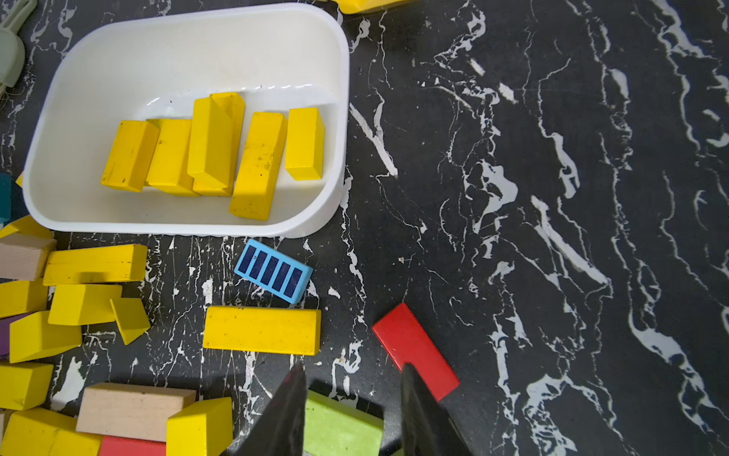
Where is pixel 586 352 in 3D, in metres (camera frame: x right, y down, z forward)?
(0.160, 0.078, 0.175)

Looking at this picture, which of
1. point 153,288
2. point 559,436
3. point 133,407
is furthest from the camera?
point 153,288

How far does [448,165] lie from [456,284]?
0.091 meters

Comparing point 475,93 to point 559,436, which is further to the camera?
point 475,93

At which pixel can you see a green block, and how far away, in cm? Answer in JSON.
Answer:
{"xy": [341, 428], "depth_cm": 17.3}

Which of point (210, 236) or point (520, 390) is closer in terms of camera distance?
point (520, 390)

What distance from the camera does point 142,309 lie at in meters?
0.224

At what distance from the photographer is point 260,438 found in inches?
2.47

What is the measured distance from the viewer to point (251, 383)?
0.202 metres

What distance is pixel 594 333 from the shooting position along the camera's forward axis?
0.177 meters

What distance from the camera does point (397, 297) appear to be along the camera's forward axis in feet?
0.654

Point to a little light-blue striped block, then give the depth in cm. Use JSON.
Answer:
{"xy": [273, 271], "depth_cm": 20.3}

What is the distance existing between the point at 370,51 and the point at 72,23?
1.257ft

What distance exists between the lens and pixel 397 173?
22.0cm

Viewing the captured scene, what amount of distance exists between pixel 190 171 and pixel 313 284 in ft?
0.403

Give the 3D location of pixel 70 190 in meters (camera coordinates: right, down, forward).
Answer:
(-0.231, -0.031, 0.208)

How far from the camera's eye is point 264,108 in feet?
0.808

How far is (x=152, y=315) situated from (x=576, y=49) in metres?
0.428

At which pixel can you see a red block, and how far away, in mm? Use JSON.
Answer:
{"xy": [414, 349], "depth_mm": 177}

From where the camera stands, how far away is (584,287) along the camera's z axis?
0.183m
